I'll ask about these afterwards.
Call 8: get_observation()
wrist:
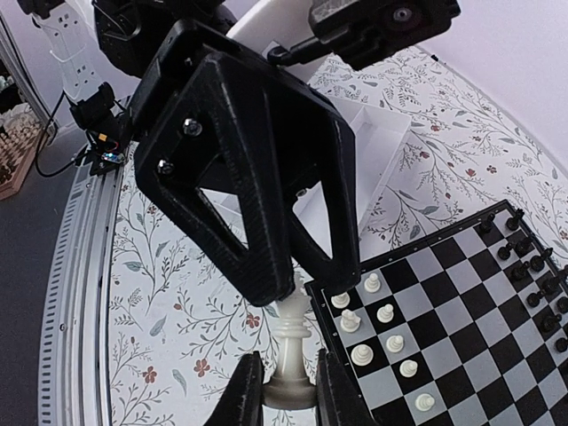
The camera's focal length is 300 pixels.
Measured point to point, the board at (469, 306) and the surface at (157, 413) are 33.4 centimetres apart.
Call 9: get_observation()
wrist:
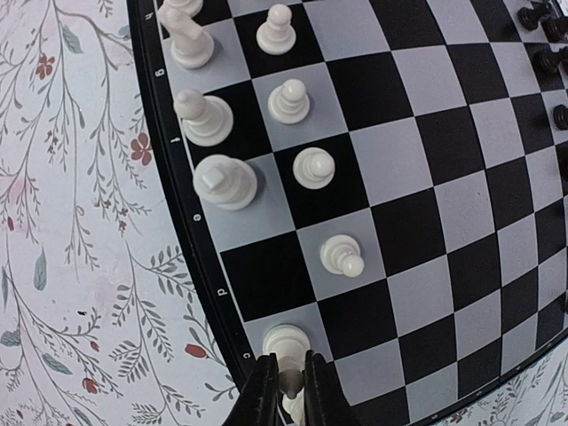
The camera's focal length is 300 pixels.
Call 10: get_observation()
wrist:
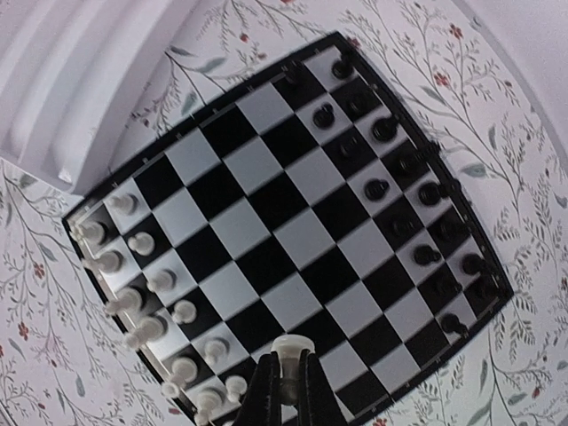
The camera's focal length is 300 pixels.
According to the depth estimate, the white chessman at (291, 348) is 9.2 centimetres from the camera.
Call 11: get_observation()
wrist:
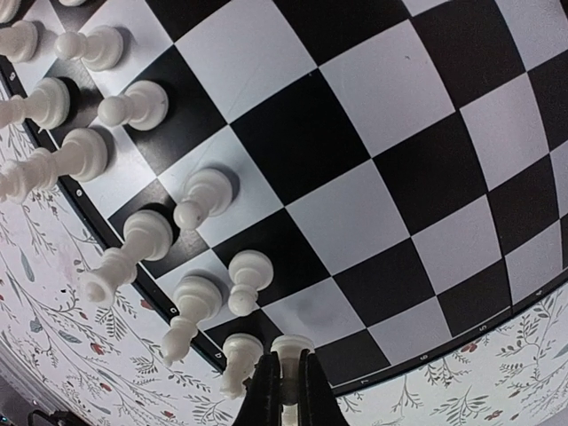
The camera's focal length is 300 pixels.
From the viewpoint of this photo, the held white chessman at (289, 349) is 9.2 centimetres away.
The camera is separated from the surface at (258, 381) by 7.4 centimetres.
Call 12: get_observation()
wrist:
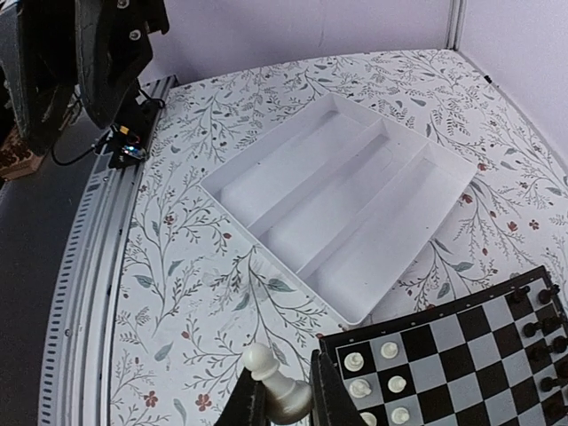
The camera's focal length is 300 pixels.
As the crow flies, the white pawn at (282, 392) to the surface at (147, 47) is 16.8 centimetres.
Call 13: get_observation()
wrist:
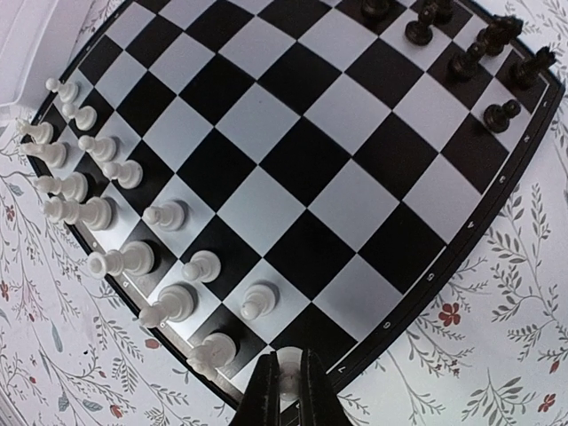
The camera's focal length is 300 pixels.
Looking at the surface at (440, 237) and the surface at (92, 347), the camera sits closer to the surface at (440, 237).
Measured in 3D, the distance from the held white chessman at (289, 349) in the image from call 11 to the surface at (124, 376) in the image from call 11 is 16.3 centimetres.
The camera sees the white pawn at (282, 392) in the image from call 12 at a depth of 7.2 centimetres.
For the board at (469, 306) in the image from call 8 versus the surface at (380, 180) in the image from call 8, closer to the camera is the board at (469, 306) in the image from call 8.
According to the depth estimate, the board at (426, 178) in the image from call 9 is 12.0 centimetres from the camera.
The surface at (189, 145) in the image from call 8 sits 10.4 centimetres from the camera.
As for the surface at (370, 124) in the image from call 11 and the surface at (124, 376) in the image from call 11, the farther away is the surface at (124, 376) in the image from call 11.
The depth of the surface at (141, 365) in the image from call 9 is 13.5 centimetres.
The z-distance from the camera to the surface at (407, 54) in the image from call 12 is 59.5 centimetres.
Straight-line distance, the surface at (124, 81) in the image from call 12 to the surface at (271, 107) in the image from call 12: 42.4 centimetres.
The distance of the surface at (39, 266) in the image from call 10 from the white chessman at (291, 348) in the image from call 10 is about 26.2 centimetres.
